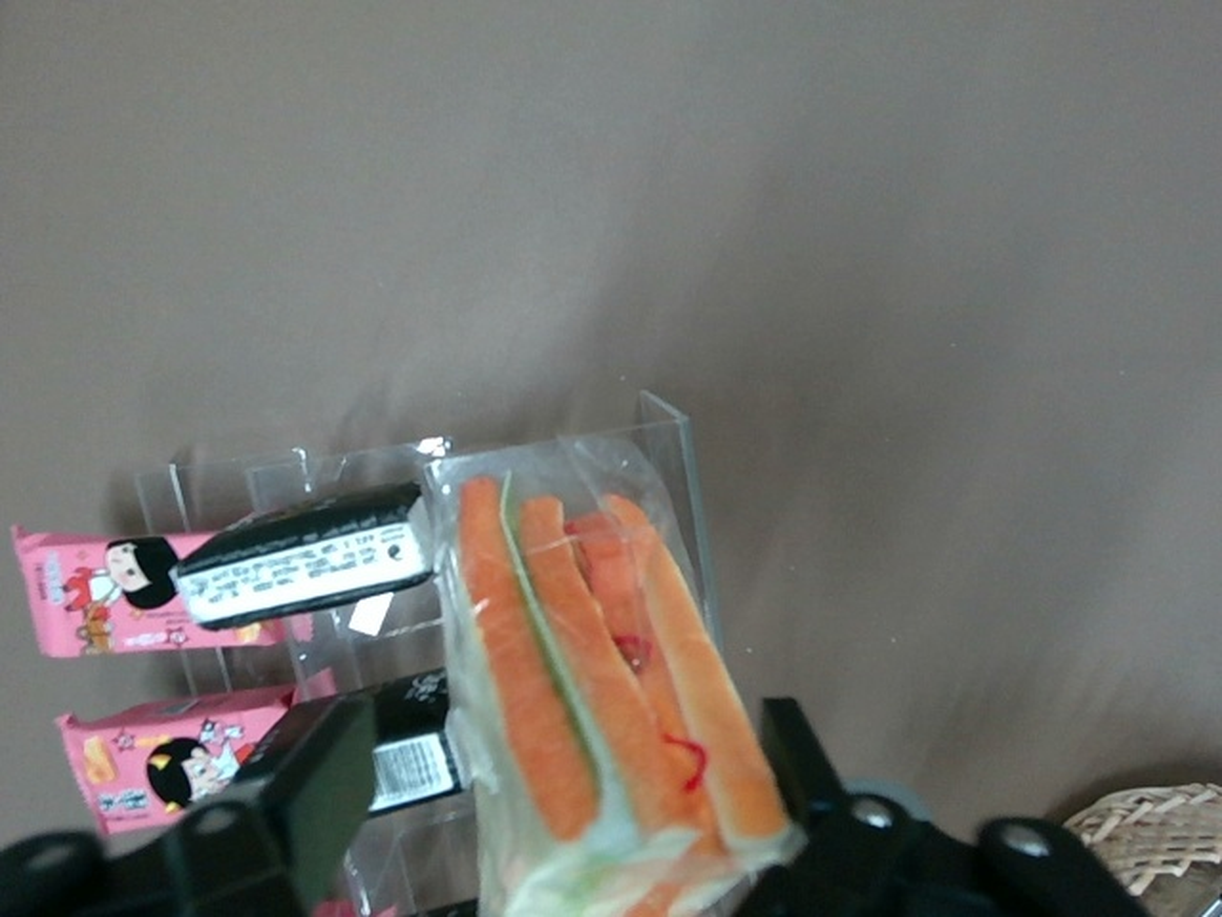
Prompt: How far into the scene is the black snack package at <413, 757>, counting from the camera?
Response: Depth: 233 millimeters.

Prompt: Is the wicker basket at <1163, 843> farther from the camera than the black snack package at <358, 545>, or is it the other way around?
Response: The wicker basket, it's more distant.

